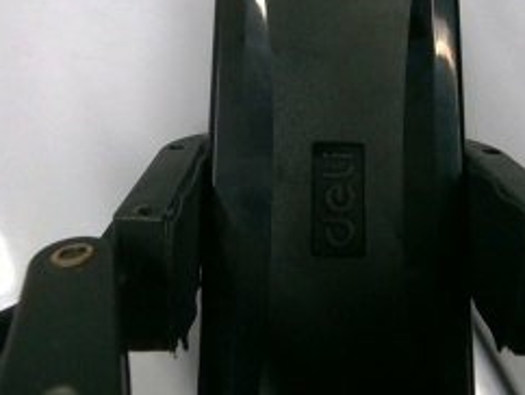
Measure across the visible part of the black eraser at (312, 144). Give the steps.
True size ≈ 4.1 cm
Edges: (213, 144), (461, 144)
Size in the image = 461 - 213 = 248 px
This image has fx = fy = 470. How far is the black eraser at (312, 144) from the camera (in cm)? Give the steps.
Distance from the camera = focal length · true size / size in the image = 470 · 4.1 / 248 = 7.8 cm
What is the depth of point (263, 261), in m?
0.074
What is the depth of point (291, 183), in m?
0.076
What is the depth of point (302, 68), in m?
0.079
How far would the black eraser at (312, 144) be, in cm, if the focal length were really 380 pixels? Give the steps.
Distance from the camera = focal length · true size / size in the image = 380 · 4.1 / 248 = 6.3 cm
